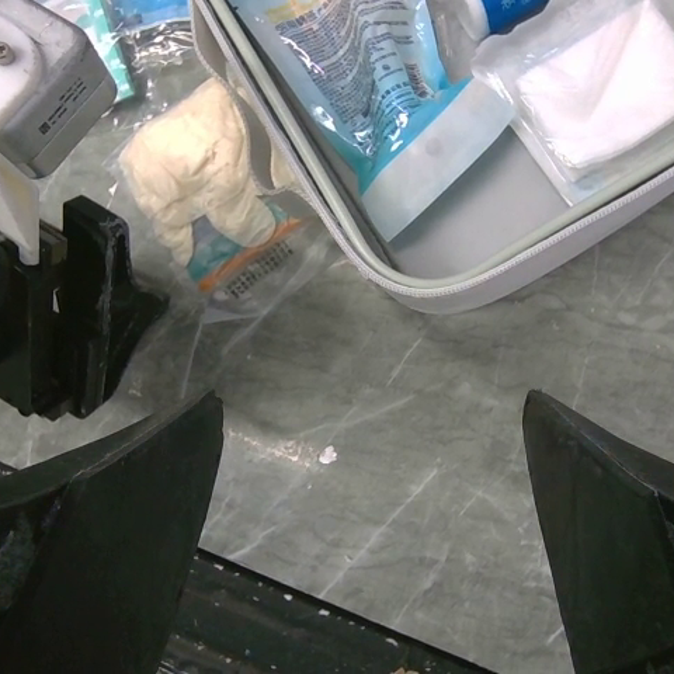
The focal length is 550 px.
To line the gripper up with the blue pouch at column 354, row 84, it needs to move 15 mm to the left.
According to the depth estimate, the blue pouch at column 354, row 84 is 278 mm from the camera.
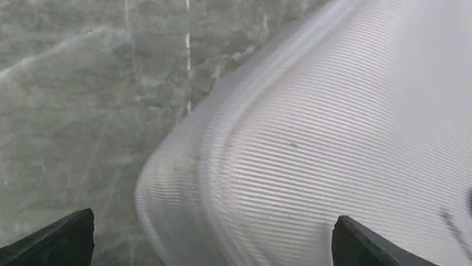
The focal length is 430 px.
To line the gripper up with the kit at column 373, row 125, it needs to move 66 mm to the right.
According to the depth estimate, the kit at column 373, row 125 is 180 mm from the camera.
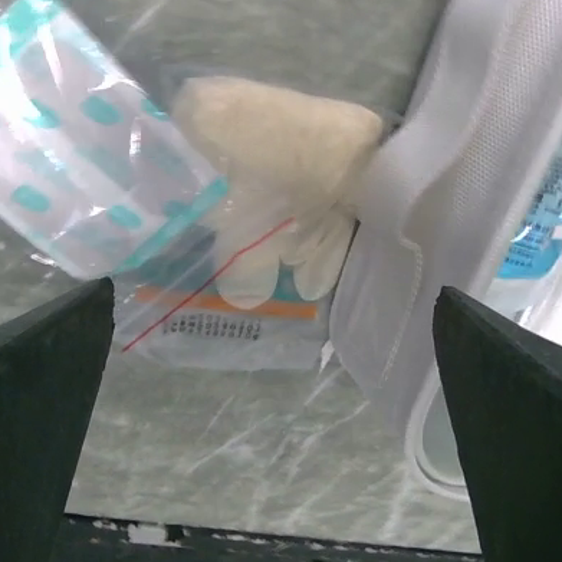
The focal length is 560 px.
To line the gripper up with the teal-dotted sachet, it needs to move 74 mm to the left.
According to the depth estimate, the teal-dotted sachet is 196 mm from the camera.
